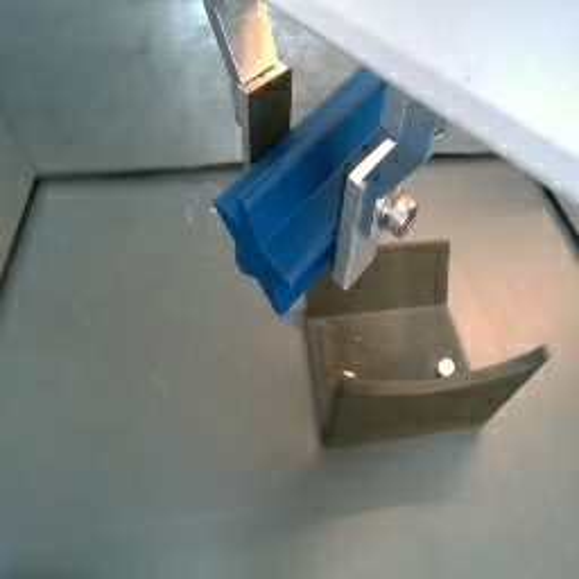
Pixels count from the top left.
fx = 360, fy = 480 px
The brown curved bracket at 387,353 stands 0.07 m high.
